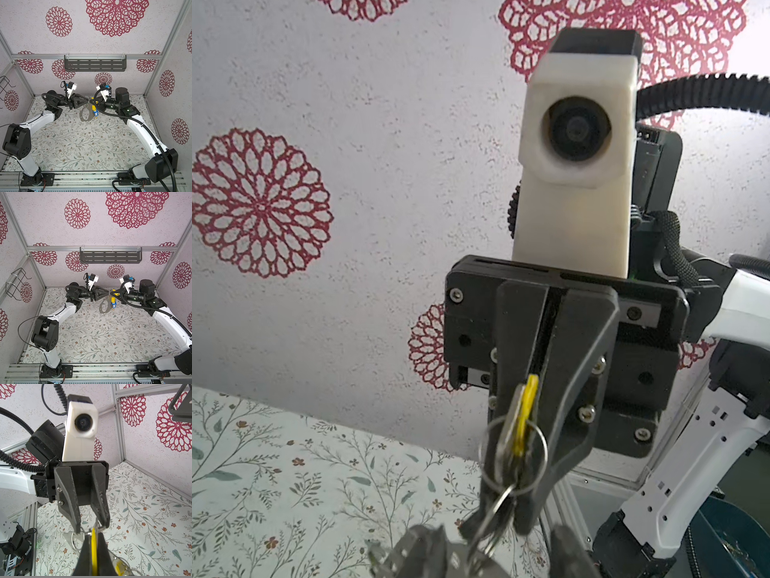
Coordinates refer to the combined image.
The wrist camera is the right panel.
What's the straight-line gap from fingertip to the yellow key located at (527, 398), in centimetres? 3.8 centimetres
